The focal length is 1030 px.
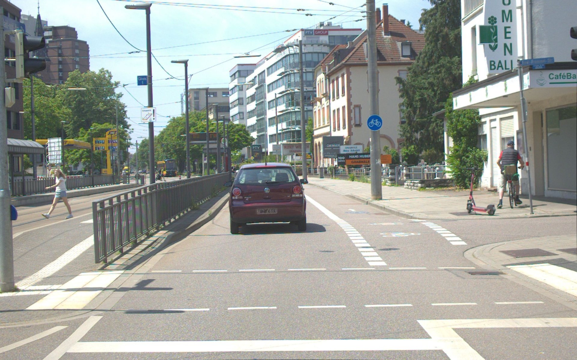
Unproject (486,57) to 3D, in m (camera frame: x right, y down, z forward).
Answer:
(8.20, -4.88, 42.34)

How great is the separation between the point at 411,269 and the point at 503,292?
275 cm

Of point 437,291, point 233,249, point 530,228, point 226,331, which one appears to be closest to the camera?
point 226,331

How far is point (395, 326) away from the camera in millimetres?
9627

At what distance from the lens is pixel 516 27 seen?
1344 inches

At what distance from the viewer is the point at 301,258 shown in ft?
54.0

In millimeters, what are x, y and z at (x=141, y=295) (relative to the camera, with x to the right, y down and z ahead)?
(-1691, 1371, 11959)

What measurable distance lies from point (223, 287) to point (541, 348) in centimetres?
514

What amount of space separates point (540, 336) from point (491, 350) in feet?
2.59

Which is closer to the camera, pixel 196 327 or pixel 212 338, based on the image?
pixel 212 338

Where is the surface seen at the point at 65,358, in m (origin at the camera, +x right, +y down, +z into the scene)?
(-1.74, 1.43, 8.10)

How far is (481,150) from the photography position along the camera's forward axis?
42168 mm

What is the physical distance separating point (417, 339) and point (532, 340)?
1.02 metres

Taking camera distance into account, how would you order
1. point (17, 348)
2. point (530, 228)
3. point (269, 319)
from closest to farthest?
point (17, 348) → point (269, 319) → point (530, 228)

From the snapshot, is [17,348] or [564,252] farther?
[564,252]

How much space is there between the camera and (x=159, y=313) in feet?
34.9

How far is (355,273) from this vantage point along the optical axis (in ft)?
46.7

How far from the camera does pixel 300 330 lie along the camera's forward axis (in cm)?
941

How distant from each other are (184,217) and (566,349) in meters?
17.1

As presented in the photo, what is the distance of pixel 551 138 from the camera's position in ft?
109

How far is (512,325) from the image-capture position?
9.68 metres

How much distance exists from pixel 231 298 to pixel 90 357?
11.7 ft
